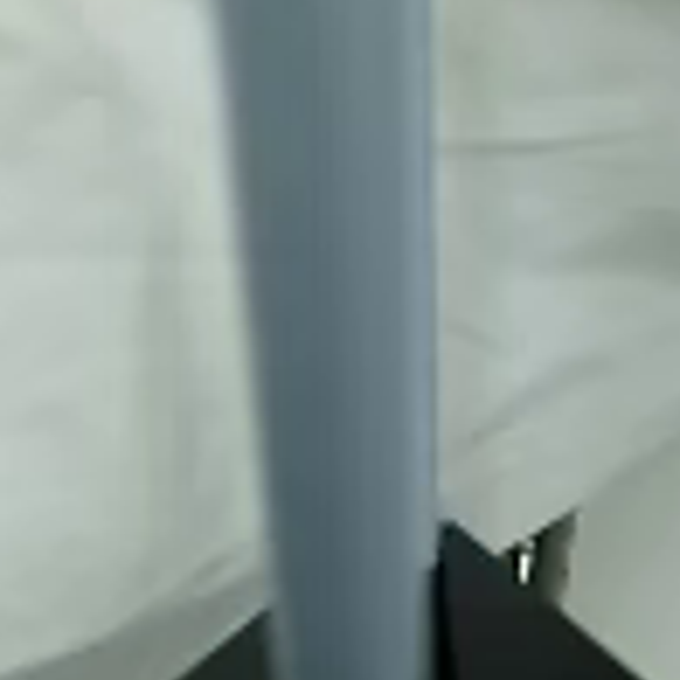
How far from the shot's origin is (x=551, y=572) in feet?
1.021

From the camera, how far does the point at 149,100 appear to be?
0.925 ft

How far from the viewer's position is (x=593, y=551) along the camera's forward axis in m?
0.315

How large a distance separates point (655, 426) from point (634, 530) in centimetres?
2.4

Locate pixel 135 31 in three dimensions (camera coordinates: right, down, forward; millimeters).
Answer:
(-35, -52, 283)

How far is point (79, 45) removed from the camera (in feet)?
0.916

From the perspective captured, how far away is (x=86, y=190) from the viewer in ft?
0.911

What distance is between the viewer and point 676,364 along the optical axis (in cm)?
30.6

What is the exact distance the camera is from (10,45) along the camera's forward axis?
0.274m

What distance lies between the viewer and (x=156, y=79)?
283mm

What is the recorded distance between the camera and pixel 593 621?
1.035ft

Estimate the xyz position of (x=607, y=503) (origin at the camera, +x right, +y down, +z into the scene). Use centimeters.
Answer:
(5.1, 3.1, 31.7)

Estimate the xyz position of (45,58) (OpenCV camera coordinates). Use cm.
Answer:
(-4.9, -4.6, 27.6)
